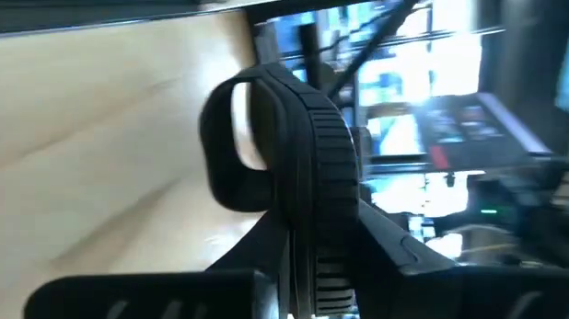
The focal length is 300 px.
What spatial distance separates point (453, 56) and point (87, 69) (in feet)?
10.557

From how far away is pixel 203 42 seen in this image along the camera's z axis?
0.991 feet

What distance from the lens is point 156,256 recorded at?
0.216m

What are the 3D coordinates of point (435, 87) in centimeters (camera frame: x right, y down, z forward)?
(145.0, -69.2, 284.8)

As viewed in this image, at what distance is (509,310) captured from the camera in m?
0.035

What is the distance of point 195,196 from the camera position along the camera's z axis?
0.272 m

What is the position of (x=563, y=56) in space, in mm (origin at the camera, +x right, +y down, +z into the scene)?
(2360, -872, 2475)

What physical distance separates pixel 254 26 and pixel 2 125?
34.5 centimetres

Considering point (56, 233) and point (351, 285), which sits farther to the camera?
point (56, 233)

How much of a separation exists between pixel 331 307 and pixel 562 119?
3.441 meters

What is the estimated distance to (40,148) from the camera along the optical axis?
14.4 centimetres

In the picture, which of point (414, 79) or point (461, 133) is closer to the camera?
point (461, 133)

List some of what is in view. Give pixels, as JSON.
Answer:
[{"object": "strap", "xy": [258, 132]}]

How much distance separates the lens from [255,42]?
0.434m

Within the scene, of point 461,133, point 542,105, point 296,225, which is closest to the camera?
point 296,225

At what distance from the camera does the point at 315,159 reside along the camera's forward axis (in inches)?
3.43

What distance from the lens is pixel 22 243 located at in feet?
0.439

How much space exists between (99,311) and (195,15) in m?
0.307
